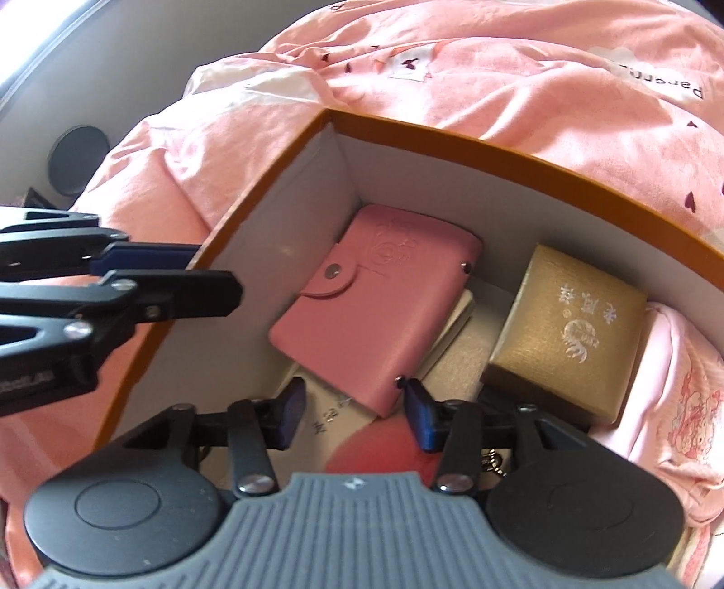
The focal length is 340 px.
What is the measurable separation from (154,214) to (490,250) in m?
0.23

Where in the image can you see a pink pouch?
[679, 394]

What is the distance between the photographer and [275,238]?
0.15 m

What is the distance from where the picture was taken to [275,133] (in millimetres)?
220

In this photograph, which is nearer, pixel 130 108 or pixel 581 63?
pixel 581 63

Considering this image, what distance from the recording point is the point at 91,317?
7.6 centimetres

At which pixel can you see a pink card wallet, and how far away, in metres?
[375, 308], 0.163 metres

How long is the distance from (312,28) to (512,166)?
19.50 inches

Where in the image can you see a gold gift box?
(570, 326)

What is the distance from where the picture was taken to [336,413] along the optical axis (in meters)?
0.17

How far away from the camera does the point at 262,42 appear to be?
41.53 inches

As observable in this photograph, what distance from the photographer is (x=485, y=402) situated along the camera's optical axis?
0.16 metres

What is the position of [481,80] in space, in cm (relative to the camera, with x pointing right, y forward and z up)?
(10.5, 22.6, 18.9)

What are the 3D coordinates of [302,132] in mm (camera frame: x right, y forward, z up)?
(-25, 137, 78)

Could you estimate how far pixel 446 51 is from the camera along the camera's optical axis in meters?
0.28

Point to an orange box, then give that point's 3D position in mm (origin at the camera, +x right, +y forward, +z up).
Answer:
[495,158], at (51, 110, 54)

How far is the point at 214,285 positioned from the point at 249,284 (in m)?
0.03

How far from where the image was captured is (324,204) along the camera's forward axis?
0.17 m

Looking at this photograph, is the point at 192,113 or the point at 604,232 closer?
the point at 604,232

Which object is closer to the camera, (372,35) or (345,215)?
(345,215)

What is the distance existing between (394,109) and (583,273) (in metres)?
0.23
